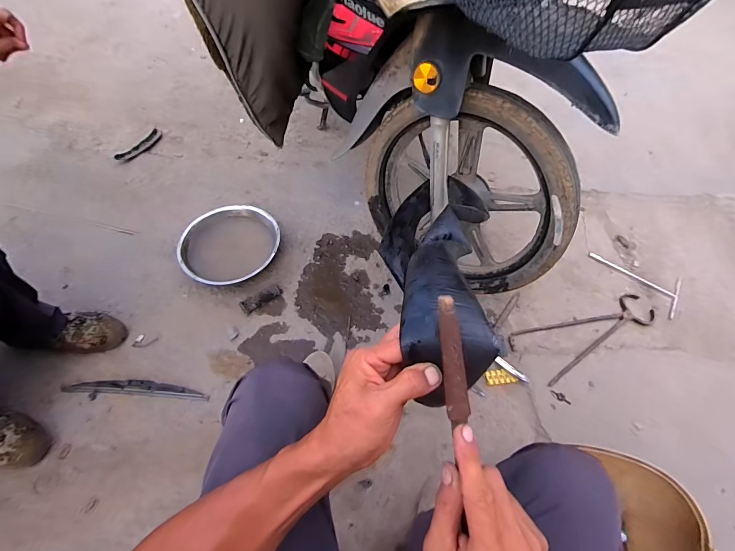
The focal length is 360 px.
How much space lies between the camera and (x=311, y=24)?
796mm

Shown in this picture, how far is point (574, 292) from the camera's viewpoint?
1.12 m

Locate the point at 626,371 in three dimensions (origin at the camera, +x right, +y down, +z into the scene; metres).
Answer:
(0.714, 0.265, 1.001)

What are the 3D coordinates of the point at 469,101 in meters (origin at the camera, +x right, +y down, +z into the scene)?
(0.213, -0.364, 0.760)

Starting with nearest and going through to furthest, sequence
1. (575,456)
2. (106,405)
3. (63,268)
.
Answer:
(575,456) < (106,405) < (63,268)

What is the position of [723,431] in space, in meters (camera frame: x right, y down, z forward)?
(0.905, 0.396, 0.923)

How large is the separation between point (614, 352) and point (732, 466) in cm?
34.3

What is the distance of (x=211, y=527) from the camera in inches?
12.46

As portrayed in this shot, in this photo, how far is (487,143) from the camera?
1.39 metres

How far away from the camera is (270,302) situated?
1011 millimetres

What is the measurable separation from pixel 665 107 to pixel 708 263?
0.92 m

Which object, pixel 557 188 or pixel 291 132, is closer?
pixel 557 188

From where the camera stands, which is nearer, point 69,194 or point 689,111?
point 69,194

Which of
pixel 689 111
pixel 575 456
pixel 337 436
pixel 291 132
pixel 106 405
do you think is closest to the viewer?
pixel 337 436

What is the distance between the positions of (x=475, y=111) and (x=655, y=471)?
2.426 feet

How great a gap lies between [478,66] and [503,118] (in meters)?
0.16

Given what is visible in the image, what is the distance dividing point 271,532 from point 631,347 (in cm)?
111.2

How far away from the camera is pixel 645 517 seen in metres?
0.68

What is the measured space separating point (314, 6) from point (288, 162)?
0.64 m

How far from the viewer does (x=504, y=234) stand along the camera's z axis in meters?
1.23

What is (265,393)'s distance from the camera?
392mm

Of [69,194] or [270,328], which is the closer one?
[270,328]

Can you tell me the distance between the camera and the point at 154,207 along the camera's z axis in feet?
3.86
